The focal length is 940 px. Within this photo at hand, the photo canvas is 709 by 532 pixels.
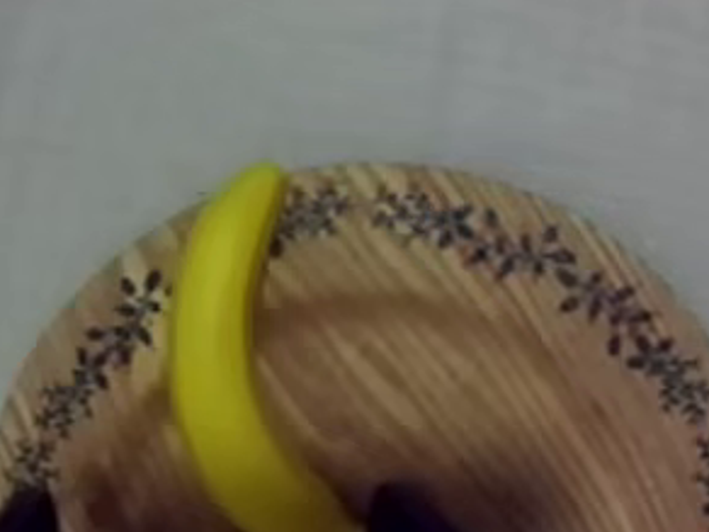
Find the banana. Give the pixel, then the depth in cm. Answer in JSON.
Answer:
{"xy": [227, 375], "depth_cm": 34.8}

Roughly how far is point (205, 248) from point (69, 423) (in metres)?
0.10

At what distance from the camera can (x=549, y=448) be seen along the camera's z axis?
356 millimetres

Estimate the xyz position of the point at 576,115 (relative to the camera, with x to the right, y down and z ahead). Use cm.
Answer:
(9.2, -6.1, 37.4)

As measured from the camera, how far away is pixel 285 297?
0.37m

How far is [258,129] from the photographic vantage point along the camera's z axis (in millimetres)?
389

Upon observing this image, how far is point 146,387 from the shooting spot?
373mm

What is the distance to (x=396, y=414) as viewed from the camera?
36.6cm

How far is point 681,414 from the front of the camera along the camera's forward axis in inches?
13.47

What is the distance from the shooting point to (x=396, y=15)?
0.39 metres

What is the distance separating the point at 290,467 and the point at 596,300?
0.433 ft

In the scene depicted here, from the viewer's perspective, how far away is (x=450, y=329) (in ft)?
1.19

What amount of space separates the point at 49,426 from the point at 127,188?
0.11 metres

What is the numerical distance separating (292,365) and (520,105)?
0.14m

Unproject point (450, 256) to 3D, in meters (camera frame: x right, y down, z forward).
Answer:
(0.037, -0.004, 0.362)
